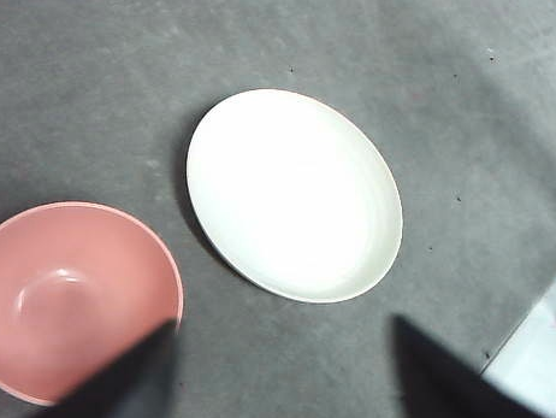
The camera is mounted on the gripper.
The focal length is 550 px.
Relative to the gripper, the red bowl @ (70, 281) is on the left.
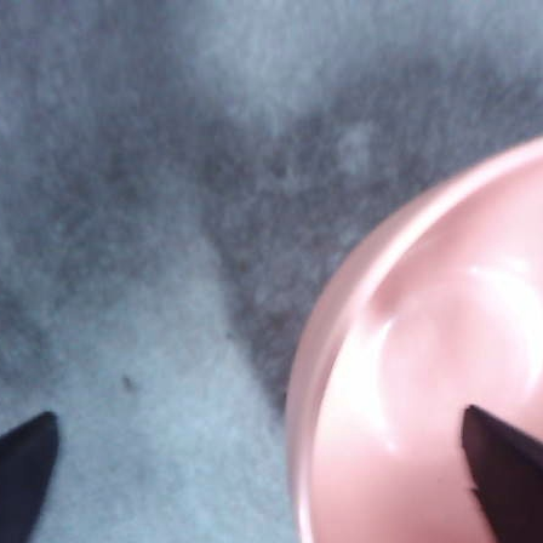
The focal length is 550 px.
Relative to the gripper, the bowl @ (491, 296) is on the right.
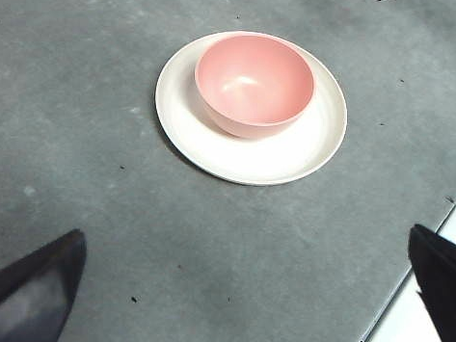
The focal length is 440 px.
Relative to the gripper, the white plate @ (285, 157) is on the right.
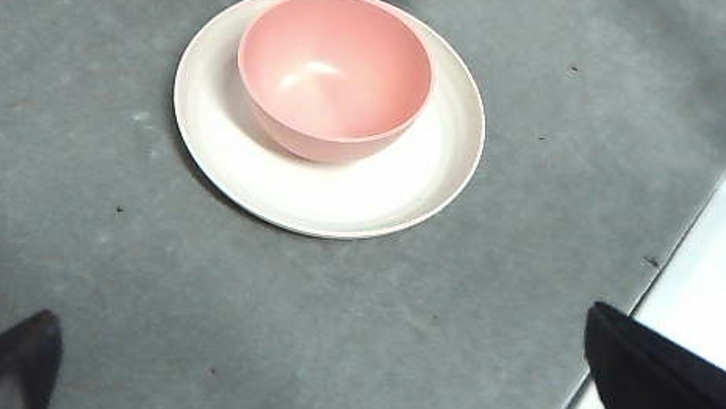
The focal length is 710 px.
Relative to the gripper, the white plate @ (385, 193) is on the right.
